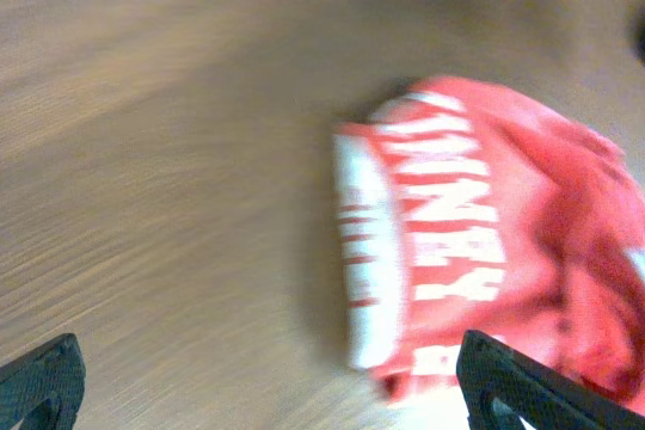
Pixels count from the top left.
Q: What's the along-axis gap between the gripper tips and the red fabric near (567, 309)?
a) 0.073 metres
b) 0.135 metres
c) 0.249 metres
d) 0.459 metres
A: b
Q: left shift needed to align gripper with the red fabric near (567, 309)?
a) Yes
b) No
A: b
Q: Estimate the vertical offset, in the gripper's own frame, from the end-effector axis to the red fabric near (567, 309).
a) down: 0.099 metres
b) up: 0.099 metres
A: a
